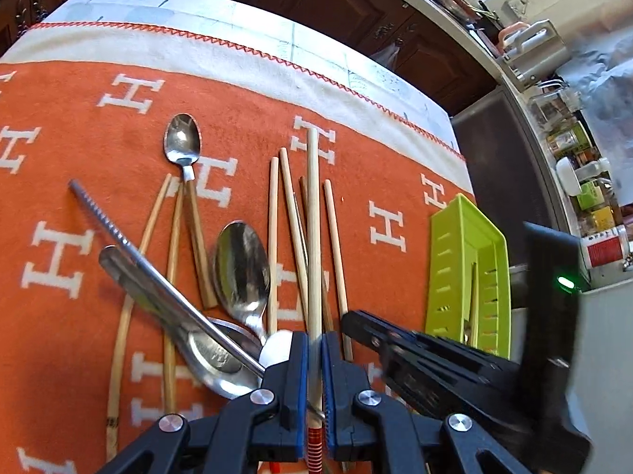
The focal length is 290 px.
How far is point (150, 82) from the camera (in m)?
0.185
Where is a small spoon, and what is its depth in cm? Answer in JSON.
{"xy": [181, 140], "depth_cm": 18.3}
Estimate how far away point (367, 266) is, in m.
0.247
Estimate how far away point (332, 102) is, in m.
0.285
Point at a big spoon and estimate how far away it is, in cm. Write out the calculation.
Position in the image: (242, 272)
Opposite edges: (242, 221), (242, 323)
Size in the image = 323 - 221 = 102 px
Physical size ≈ 6.3 cm
Depth = focal length · physical size / size in the image = 290 · 6.3 / 102 = 17.9 cm
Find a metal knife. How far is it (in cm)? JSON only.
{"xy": [169, 289], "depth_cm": 14.3}
